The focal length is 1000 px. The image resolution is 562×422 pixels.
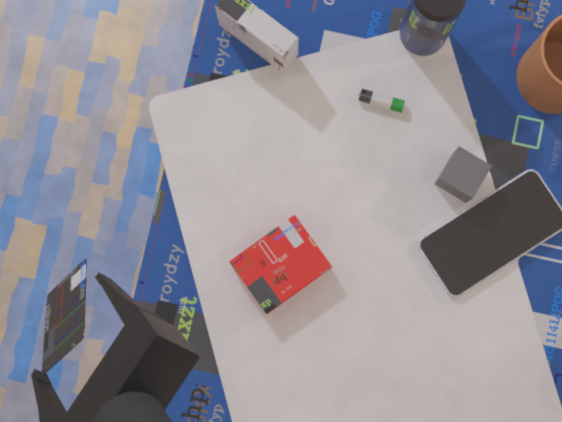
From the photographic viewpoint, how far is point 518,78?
111.1cm

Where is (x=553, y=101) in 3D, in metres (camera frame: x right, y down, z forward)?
(0.289, -0.116, 1.063)

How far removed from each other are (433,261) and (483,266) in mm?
55

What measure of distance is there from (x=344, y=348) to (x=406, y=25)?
1.151ft

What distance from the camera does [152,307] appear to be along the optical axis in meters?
1.092

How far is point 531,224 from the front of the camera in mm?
1088

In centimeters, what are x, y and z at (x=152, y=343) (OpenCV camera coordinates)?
(-8.2, 8.4, 63.9)

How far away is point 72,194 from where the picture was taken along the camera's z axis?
6.546ft

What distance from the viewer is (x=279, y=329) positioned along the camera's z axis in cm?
108.5

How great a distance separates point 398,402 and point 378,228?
188 mm

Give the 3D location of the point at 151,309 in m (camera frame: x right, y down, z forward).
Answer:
(-0.141, 0.107, 1.091)

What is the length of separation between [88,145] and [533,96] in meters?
1.132

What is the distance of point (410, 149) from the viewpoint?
43.57 inches

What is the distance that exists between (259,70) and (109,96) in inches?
37.68

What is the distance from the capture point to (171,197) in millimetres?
1105

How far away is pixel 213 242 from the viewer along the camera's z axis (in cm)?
109.7

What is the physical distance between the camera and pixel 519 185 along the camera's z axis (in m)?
1.093
